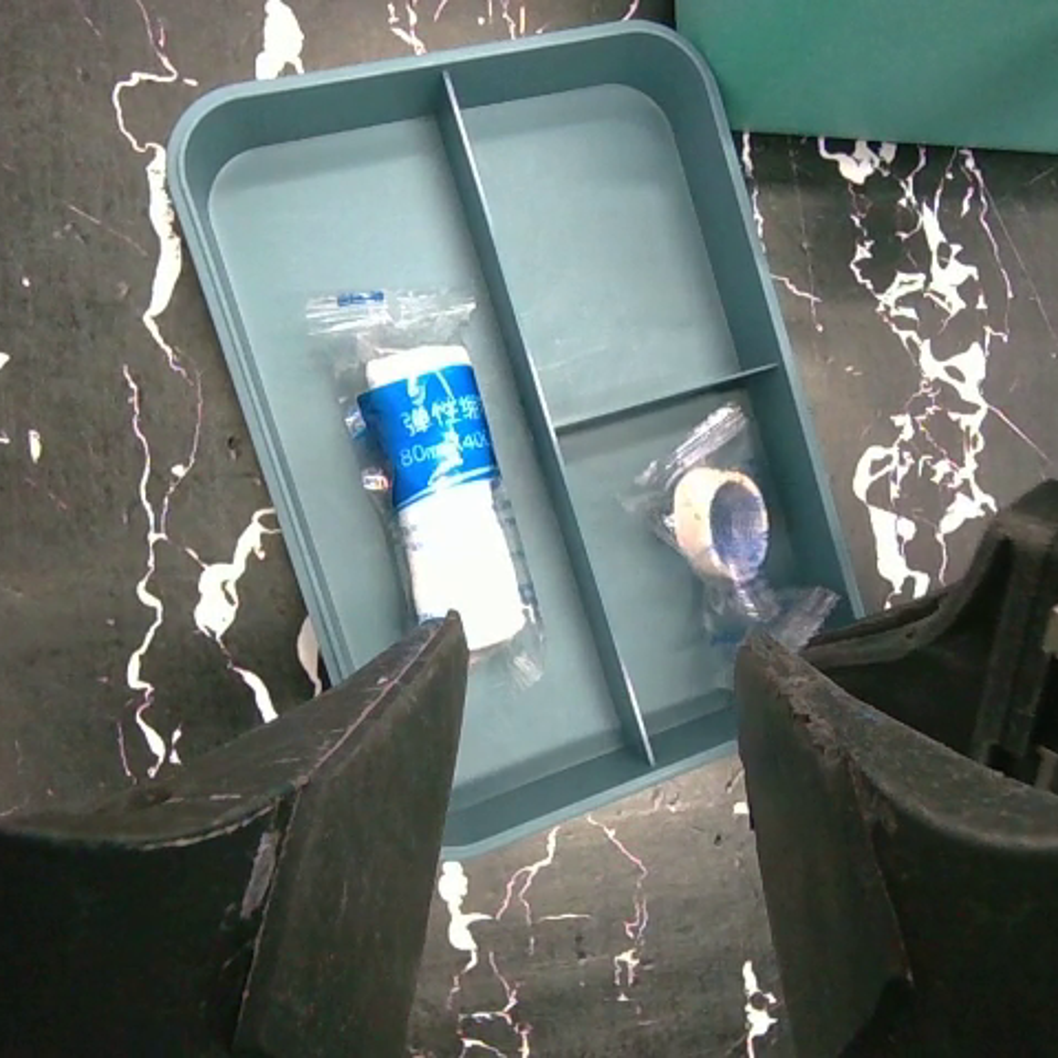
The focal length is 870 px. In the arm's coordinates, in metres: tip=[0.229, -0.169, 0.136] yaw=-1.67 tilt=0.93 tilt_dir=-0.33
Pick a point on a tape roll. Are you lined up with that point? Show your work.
Tape roll: at (717, 508)
Spot straight below the gripper: (504, 610)
Error right in the picture ≈ 0.060 m
Error up in the picture ≈ 0.029 m
Picture right, in the arm's axes = (cos(yaw), sin(yaw)) = (cos(-1.67), sin(-1.67)) = (-0.099, -0.995)
Picture up, in the arm's axes = (-sin(yaw), cos(yaw)) = (0.995, -0.099)
Move = error right · picture right + error up · picture up = 0.060 · (-0.099, -0.995) + 0.029 · (0.995, -0.099) = (0.023, -0.063) m
New position = tip + move = (0.229, -0.169) + (0.023, -0.063) = (0.252, -0.232) m
Length of the move = √(0.023² + (-0.063)²) = 0.067 m
Lined up (within 0.02 m)? 0.067 ≥ 0.02, so no
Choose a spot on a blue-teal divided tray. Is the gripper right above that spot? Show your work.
Blue-teal divided tray: at (549, 175)
Spot straight below the gripper: (504, 610)
Error right in the picture ≈ 0.017 m
Error up in the picture ≈ 0.133 m
Picture right, in the arm's axes = (cos(yaw), sin(yaw)) = (cos(-1.67), sin(-1.67)) = (-0.099, -0.995)
Picture up, in the arm's axes = (-sin(yaw), cos(yaw)) = (0.995, -0.099)
Move = error right · picture right + error up · picture up = 0.017 · (-0.099, -0.995) + 0.133 · (0.995, -0.099) = (0.131, -0.030) m
New position = tip + move = (0.229, -0.169) + (0.131, -0.030) = (0.360, -0.199) m
Length of the move = √(0.131² + (-0.030)²) = 0.134 m
Lined up (within 0.02 m)? 0.134 ≥ 0.02, so no
